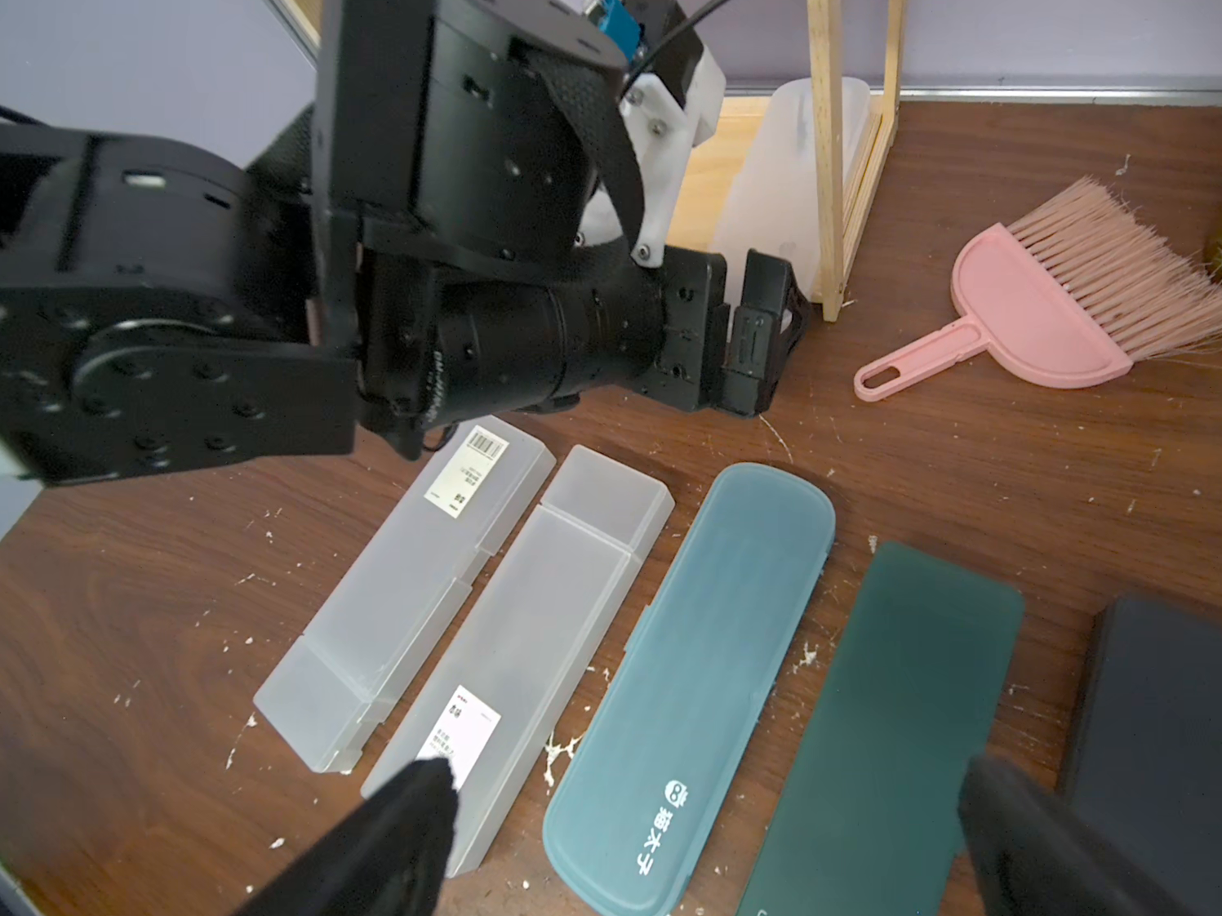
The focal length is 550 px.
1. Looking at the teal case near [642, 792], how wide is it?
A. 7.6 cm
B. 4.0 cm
A. 7.6 cm
